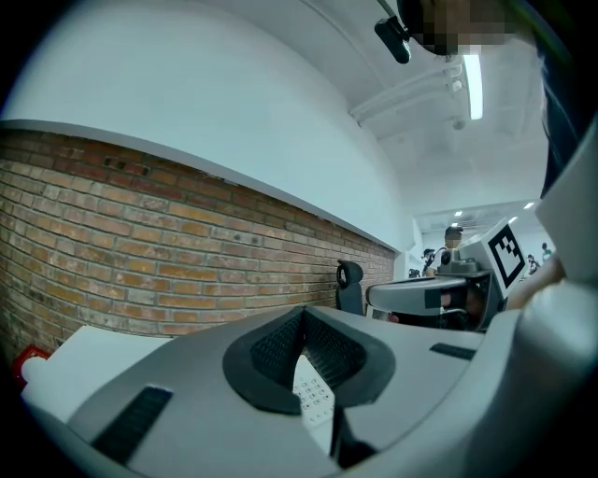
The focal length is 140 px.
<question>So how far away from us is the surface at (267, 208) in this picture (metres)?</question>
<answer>0.702 metres</answer>
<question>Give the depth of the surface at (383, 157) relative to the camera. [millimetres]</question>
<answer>1911 millimetres</answer>
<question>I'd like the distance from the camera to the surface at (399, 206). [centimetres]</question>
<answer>223.6 centimetres</answer>
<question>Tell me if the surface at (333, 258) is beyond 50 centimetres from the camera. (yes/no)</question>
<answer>Yes</answer>
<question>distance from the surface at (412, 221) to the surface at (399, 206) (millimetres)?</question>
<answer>363 millimetres</answer>
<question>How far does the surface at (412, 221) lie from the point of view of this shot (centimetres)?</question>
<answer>215.2 centimetres</answer>
